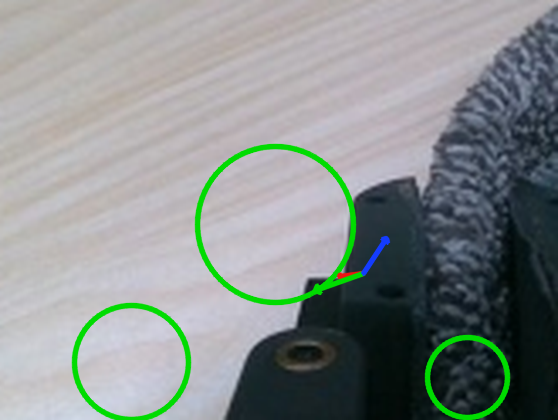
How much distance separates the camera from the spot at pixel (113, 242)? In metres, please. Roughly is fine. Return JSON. {"value_m": 0.19}
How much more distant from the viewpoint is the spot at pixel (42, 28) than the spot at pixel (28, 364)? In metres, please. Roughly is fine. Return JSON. {"value_m": 0.07}
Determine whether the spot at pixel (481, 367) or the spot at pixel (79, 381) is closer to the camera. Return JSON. {"value": "spot at pixel (481, 367)"}
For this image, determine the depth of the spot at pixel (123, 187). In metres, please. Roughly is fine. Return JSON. {"value_m": 0.20}
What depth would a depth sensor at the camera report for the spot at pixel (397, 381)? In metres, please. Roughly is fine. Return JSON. {"value_m": 0.08}
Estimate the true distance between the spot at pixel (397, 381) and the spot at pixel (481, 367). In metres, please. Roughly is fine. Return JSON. {"value_m": 0.02}
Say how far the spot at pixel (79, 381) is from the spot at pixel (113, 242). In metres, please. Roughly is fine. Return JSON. {"value_m": 0.04}
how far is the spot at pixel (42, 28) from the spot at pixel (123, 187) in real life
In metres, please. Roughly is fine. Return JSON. {"value_m": 0.07}
